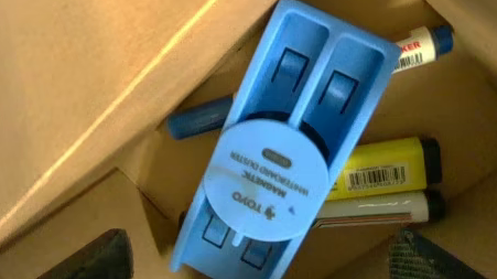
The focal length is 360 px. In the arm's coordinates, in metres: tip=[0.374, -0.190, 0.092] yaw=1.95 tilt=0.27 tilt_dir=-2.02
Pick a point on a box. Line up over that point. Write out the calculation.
Box: pixel (24, 90)
Spot straight below the gripper: (287, 167)
Error right in the image: about -0.075 m
Error up in the image: about 0.037 m
Image right, in the arm's axes = (cos(yaw), sin(yaw)) = (cos(1.95), sin(1.95)) = (-0.370, 0.929)
Image up, in the arm's axes = (-sin(yaw), cos(yaw)) = (-0.929, -0.370)
Move = error right * image right + error up * image up = -0.075 * (-0.370, 0.929) + 0.037 * (-0.929, -0.370) = (-0.007, -0.083) m
Target = tip + move = (0.374, -0.190) + (-0.007, -0.083) = (0.367, -0.273) m
Distance to move = sqrt((-0.007)^2 + (-0.083)^2) = 0.083 m
Lined up before the move (within 0.02 m)? 0.083 >= 0.02, so no
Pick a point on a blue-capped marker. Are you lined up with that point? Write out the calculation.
Blue-capped marker: pixel (429, 44)
Spot straight below the gripper: (287, 167)
Error right in the image: about 0.056 m
Error up in the image: about 0.050 m
Image right, in the arm's axes = (cos(yaw), sin(yaw)) = (cos(1.95), sin(1.95)) = (-0.370, 0.929)
Image up, in the arm's axes = (-sin(yaw), cos(yaw)) = (-0.929, -0.370)
Move = error right * image right + error up * image up = 0.056 * (-0.370, 0.929) + 0.050 * (-0.929, -0.370) = (-0.067, 0.034) m
Target = tip + move = (0.374, -0.190) + (-0.067, 0.034) = (0.307, -0.156) m
Distance to move = sqrt((-0.067)^2 + 0.034^2) = 0.075 m
Lined up (within 0.02 m)? 0.075 >= 0.02, so no
